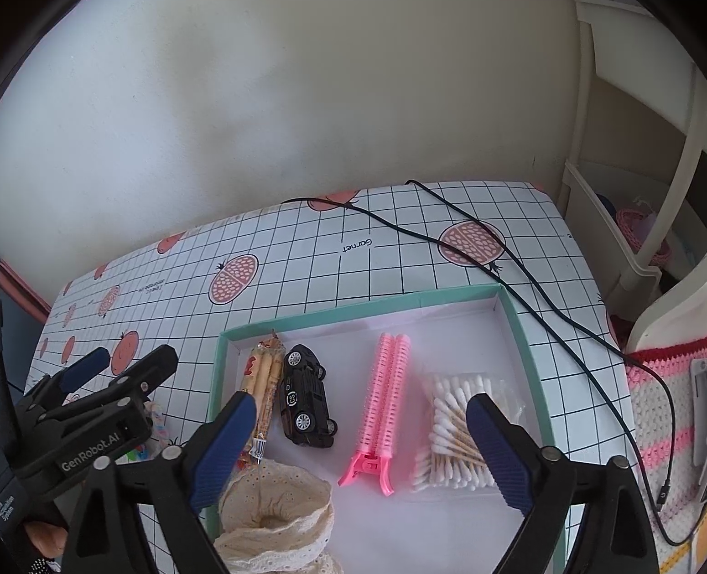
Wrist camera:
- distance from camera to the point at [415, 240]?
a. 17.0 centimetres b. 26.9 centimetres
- b. 26.9 centimetres
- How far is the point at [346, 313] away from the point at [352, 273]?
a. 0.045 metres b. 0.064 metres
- b. 0.064 metres
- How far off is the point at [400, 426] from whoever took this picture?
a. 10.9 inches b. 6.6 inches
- b. 6.6 inches
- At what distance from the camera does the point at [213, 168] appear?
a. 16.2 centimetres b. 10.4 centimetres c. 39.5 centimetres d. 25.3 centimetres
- c. 39.5 centimetres
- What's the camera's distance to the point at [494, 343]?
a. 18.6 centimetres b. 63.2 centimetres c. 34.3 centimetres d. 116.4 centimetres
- a. 18.6 centimetres
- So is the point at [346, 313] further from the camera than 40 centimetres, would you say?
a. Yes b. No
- b. No
